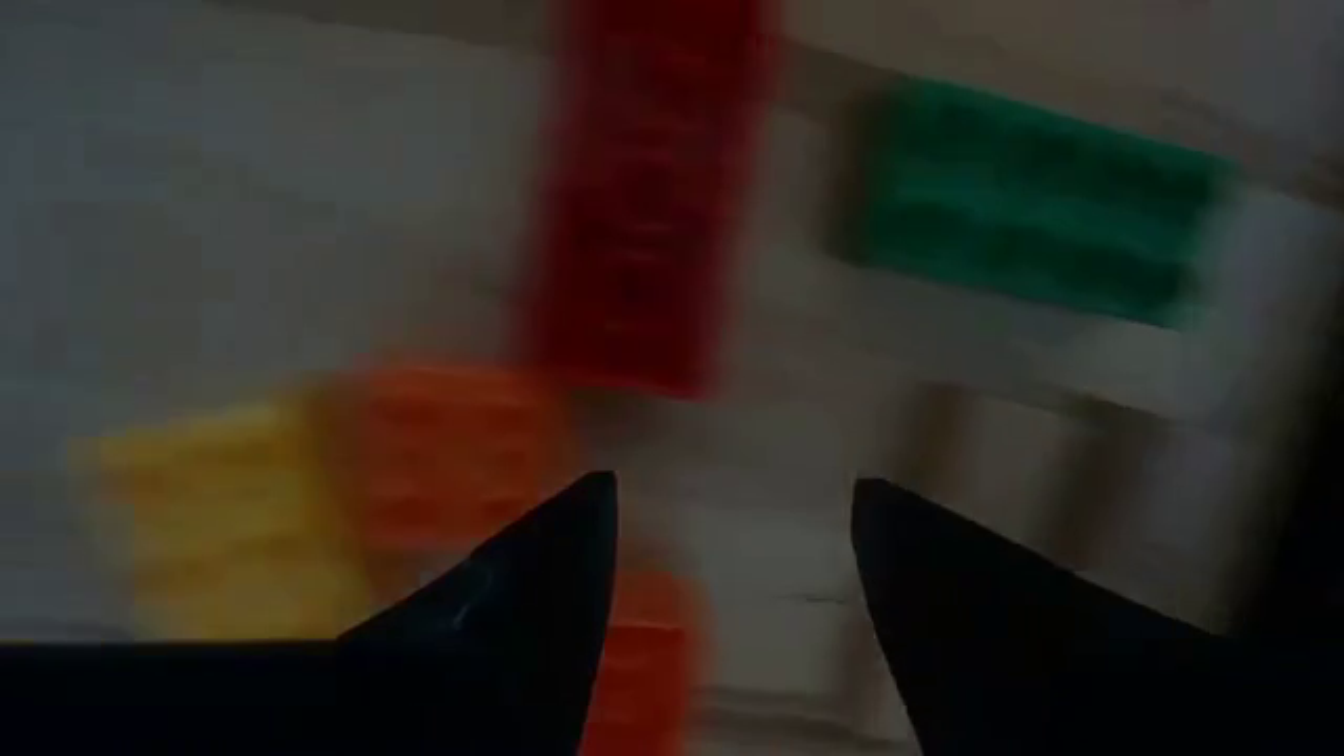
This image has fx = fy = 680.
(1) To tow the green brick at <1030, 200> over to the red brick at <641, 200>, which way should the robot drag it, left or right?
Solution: left
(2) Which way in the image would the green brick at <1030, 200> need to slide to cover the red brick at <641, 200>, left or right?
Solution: left
